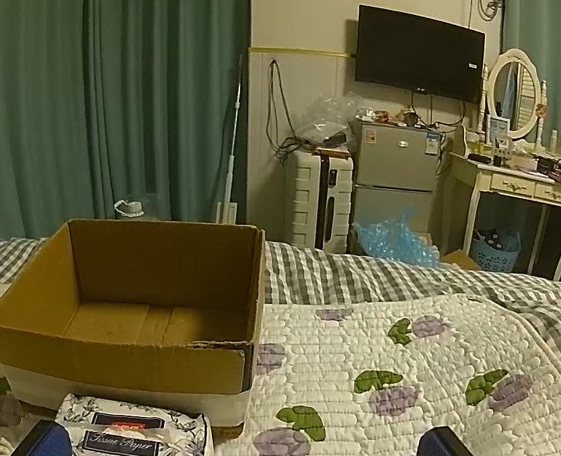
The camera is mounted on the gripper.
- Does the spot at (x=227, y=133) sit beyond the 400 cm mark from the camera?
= No.
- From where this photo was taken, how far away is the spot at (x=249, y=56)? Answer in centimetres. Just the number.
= 208
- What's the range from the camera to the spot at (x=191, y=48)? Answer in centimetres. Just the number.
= 208
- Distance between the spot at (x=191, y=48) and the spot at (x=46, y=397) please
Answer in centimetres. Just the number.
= 214
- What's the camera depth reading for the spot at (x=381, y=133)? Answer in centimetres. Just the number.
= 182
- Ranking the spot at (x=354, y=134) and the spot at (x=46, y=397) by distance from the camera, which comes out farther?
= spot at (x=354, y=134)
